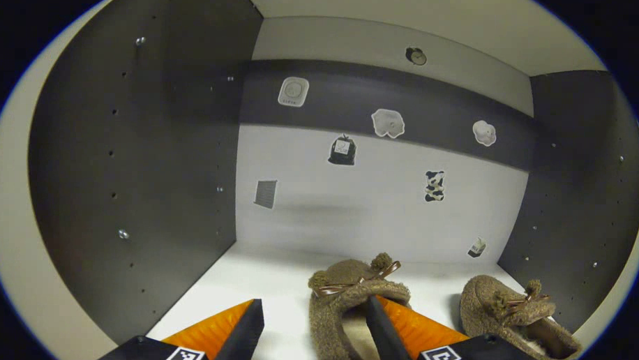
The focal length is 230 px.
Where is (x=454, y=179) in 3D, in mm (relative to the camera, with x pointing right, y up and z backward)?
(213, 6, -308)

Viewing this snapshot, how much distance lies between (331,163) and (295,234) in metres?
0.142

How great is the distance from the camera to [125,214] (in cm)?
11.4

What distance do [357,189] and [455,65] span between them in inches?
11.23

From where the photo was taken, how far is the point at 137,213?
0.419 ft

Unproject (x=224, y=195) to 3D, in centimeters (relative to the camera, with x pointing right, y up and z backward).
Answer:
(-13.3, -2.3, -29.1)

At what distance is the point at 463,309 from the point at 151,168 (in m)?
0.348

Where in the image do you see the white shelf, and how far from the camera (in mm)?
[250, 289], 236 mm

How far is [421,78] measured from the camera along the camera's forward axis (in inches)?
10.90

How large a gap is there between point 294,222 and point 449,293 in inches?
10.90

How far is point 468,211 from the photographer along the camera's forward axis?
31.7cm

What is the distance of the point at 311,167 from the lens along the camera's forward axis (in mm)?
324

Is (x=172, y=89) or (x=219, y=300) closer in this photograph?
(x=172, y=89)

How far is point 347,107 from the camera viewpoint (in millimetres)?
299

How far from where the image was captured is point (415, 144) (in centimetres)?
30.3

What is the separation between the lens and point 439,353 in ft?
0.175

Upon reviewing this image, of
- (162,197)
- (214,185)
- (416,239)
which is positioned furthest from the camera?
(416,239)

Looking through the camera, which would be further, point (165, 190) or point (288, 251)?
point (288, 251)
